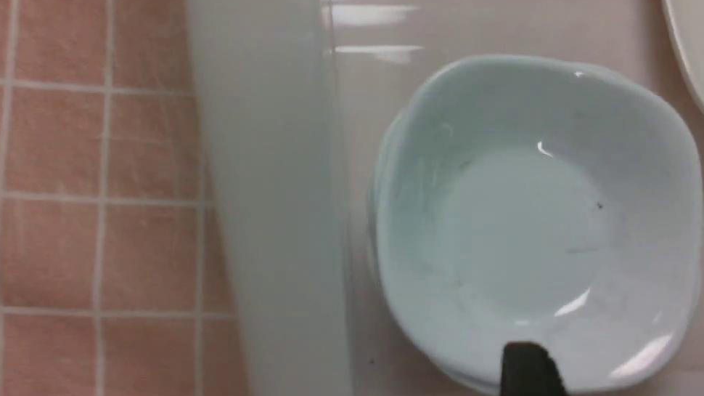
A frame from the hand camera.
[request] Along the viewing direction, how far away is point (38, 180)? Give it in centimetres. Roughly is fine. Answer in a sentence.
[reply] Point (38, 180) is at a depth of 28 centimetres.
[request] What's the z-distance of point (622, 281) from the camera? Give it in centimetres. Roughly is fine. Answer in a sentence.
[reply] Measured from the camera, point (622, 281) is 25 centimetres away.
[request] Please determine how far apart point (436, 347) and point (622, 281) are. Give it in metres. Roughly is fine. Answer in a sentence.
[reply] From point (436, 347) to point (622, 281) it is 0.08 metres.
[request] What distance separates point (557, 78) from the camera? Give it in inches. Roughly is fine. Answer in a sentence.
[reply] The range from the camera to point (557, 78) is 10 inches.
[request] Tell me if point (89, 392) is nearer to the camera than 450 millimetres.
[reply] yes
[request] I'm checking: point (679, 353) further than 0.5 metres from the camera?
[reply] no
